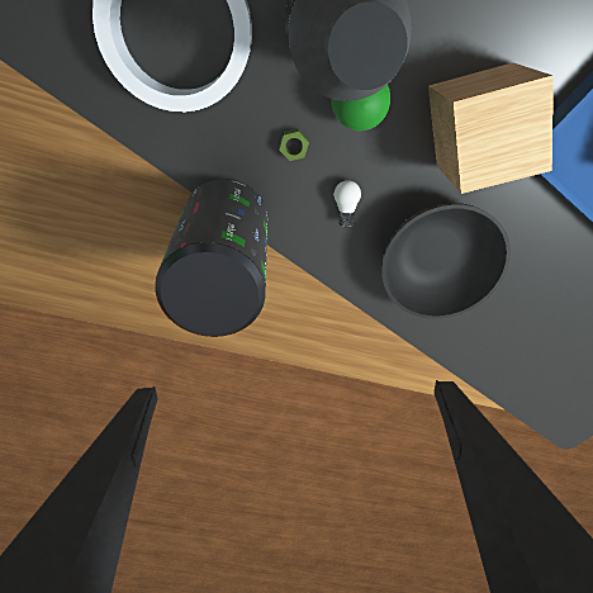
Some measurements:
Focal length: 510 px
Prompt: Is the block located at 493,126 less than 200 mm from the camera? True or false?
Response: false

Prompt: How far away does the bowl located at 445,260 sit from the point where this was shot (mm)? Just the number.
Response: 431

Prompt: please estimate depth for the can located at 216,260
I need it in mm. Just the number.
Response: 291

Prompt: From the camera, how far is point 513,213 (mm)? Just the number.
Response: 415

Prompt: Depth of the bottle located at 354,33 from the viewer (mm)? Just the number.
Response: 189

Prompt: How much extra distance from the camera does the bulb located at 347,202 have compared with the ball located at 363,110 (mm)? Just the number.
Response: 53

